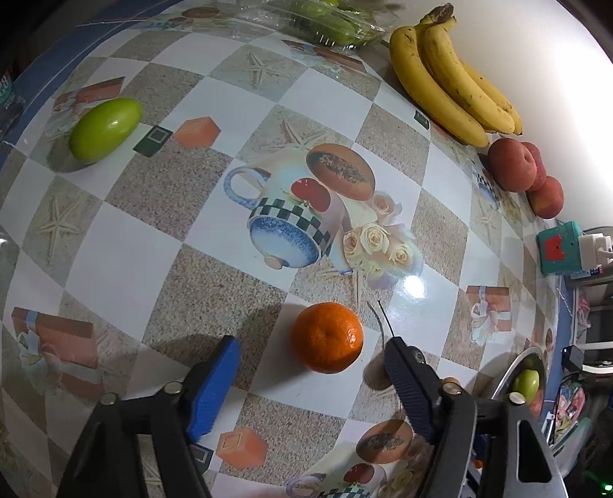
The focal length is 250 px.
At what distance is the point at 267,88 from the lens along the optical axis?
0.541 ft

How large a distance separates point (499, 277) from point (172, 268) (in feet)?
0.968

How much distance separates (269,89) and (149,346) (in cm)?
19.8

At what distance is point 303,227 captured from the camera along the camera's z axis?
0.487ft

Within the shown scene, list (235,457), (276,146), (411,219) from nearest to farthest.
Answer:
1. (235,457)
2. (276,146)
3. (411,219)

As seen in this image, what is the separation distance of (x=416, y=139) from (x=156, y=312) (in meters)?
0.248

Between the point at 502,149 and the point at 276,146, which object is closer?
the point at 276,146

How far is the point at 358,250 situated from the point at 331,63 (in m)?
0.193

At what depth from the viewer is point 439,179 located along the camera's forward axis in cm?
19.7

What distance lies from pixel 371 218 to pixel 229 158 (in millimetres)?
103

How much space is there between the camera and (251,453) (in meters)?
0.105

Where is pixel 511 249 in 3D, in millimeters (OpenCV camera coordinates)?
(250, -6, 223)

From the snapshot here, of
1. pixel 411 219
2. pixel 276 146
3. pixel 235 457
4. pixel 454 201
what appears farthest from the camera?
pixel 454 201

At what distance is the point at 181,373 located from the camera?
0.109 metres

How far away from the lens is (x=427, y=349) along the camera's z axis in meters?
0.158

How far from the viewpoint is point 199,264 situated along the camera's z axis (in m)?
0.126

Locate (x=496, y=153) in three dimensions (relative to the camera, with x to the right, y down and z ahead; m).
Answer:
(0.239, -0.130, 0.225)

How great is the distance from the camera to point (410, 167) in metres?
0.187

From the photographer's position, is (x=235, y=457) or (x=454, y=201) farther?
(x=454, y=201)

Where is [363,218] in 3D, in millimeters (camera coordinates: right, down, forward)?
(39, -21, 163)

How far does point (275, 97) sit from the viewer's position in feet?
0.539

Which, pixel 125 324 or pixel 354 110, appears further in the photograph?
pixel 354 110
